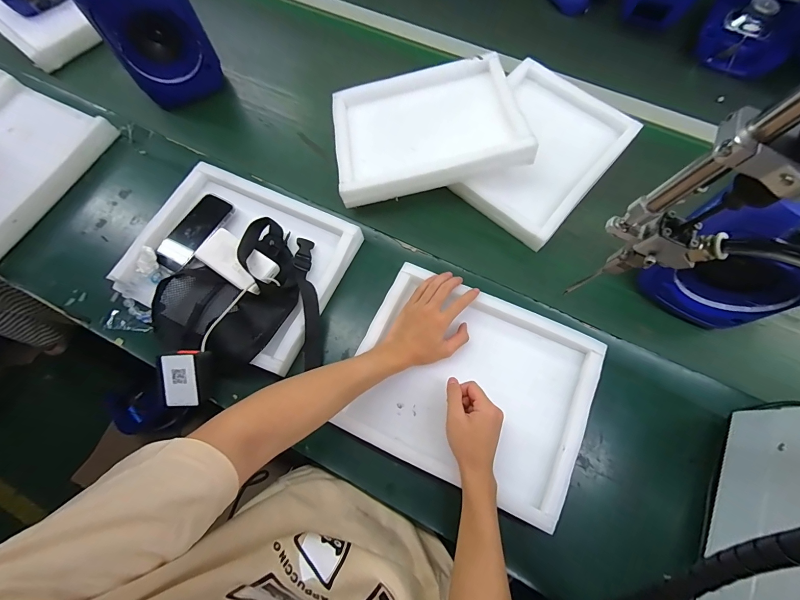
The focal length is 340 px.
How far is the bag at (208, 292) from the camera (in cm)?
58.9
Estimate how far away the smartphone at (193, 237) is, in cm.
62.6
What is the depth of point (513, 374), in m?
0.51
